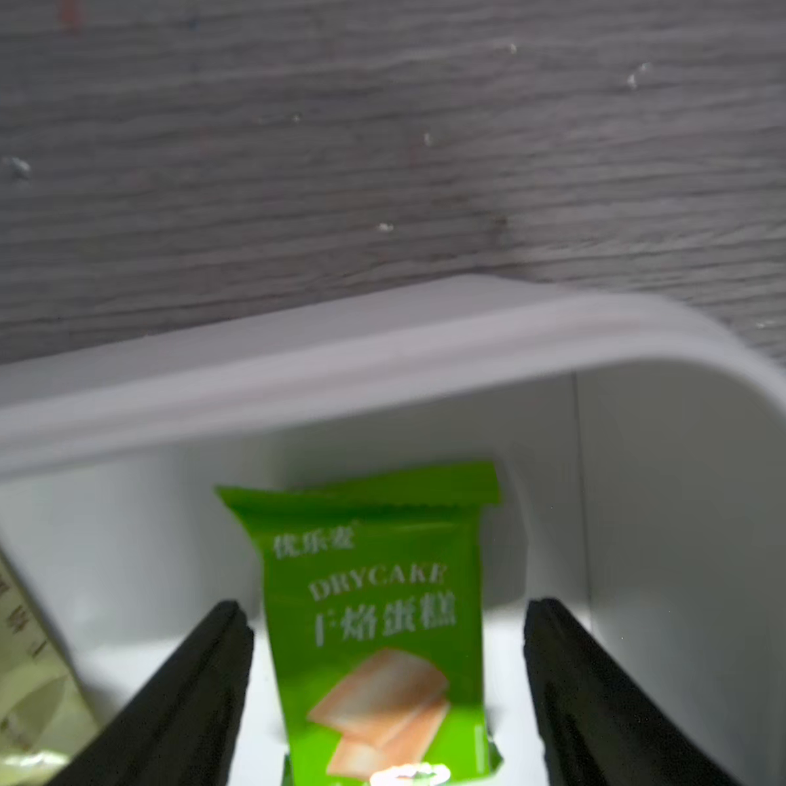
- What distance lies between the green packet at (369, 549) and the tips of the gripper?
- 23 mm
